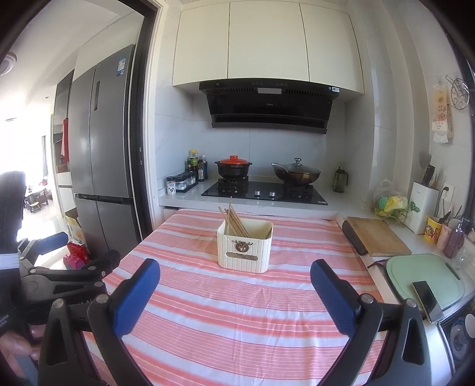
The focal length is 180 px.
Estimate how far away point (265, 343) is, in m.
0.307
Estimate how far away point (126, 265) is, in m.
0.524
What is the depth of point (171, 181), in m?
1.061
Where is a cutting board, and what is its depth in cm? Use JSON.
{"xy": [375, 233], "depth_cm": 58.2}
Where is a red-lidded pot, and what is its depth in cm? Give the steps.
Pixel: (234, 168)
Opposite edges: (218, 167), (248, 167)
Apparent size = 248 − 218 = 30 px
Physical size ≈ 20.3 cm
Depth = focal length × physical size / apparent size = 180 × 20.3 / 30 = 121.8 cm
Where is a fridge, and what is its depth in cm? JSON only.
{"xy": [99, 166], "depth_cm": 100.6}
